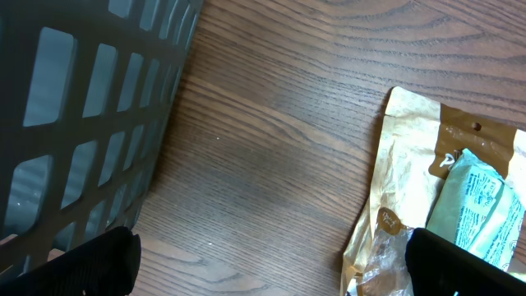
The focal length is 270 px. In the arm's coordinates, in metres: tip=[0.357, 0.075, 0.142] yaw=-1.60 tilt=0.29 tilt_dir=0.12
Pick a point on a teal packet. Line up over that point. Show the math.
Teal packet: at (477, 214)
Going straight down, the gripper lands at: (270, 158)
Gap right in the image ≈ 0.154 m
Gap up in the image ≈ -0.028 m
Image right, in the arm's axes = (cos(yaw), sin(yaw)) = (cos(-1.60), sin(-1.60)) = (-0.029, -1.000)
Image up, in the arm's axes = (-sin(yaw), cos(yaw)) = (1.000, -0.029)
Move = gap right × image right + gap up × image up = 0.154 × (-0.029, -1.000) + (-0.028) × (1.000, -0.029) = (-0.032, -0.153) m
New position = tip + move = (0.357, 0.075) + (-0.032, -0.153) = (0.325, -0.078) m
Distance to move = √((-0.032)² + (-0.153)²) = 0.156 m
Lined up to begin with (within 0.02 m)? 0.156 ≥ 0.02, so no
